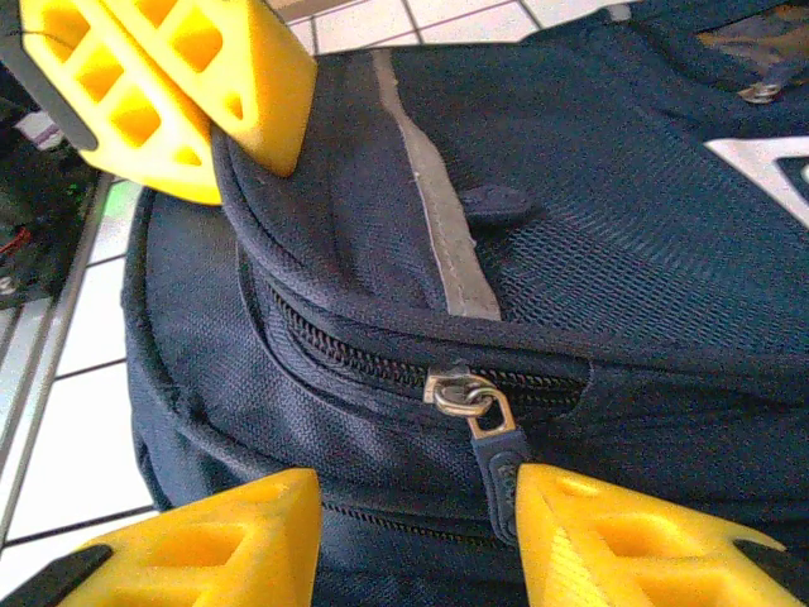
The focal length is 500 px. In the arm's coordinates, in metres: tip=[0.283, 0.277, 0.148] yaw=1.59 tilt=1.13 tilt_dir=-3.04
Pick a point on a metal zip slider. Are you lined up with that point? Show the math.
Metal zip slider: at (462, 390)
Spot straight below the gripper: (425, 512)
Offset right in the image: about 0.011 m
Offset up in the image: about 0.015 m
Image right, in the arm's axes = (cos(yaw), sin(yaw)) = (cos(1.59), sin(1.59)) = (-0.019, 1.000)
Image up, in the arm's axes = (-sin(yaw), cos(yaw)) = (-1.000, -0.019)
Move = offset right * image right + offset up * image up = 0.011 * (-0.019, 1.000) + 0.015 * (-1.000, -0.019) = (-0.015, 0.011) m
Target = tip + move = (0.283, 0.277) + (-0.015, 0.011) = (0.268, 0.288) m
Distance to move = sqrt((-0.015)^2 + 0.011^2) = 0.019 m
Lined up (within 0.02 m)? 0.019 < 0.02, so yes
